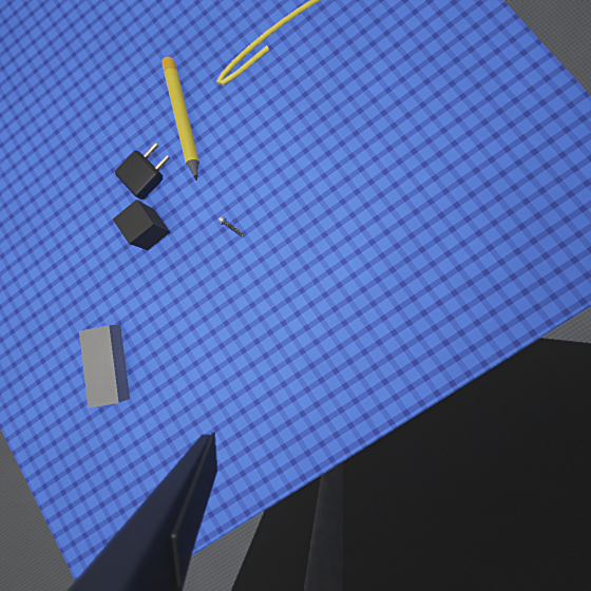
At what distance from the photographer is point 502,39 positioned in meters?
0.302

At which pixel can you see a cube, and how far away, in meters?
(140, 225), 0.311 meters

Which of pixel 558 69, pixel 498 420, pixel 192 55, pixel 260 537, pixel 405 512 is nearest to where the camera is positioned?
pixel 558 69

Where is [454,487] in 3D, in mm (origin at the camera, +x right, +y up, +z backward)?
(199, -240, -412)

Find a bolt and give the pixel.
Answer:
[230,226]

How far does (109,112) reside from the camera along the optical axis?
35.9 cm

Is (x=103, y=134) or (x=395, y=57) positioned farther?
(x=103, y=134)

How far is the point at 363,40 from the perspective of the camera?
322mm

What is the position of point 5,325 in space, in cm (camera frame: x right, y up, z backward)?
(-31.9, -3.3, -36.2)

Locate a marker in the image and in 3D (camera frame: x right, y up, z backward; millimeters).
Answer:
(180, 115), at (-115, 181, -331)

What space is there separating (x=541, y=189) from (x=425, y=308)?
145mm

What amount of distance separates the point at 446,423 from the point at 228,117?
0.575m

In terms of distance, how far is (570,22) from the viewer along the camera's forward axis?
2.929 ft

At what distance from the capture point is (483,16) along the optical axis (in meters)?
0.306

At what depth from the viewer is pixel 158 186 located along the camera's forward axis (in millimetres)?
345

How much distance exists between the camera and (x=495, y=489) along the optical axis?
36.7cm

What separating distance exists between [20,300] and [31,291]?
0.052 feet

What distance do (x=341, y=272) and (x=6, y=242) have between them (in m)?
0.373

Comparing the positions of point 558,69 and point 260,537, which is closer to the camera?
point 558,69

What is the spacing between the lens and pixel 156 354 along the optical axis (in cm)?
33.3

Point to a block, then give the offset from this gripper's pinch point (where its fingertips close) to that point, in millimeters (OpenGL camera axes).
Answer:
(103, 365), offset (-219, -25, -232)

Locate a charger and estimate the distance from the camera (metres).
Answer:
(140, 173), 0.333 metres
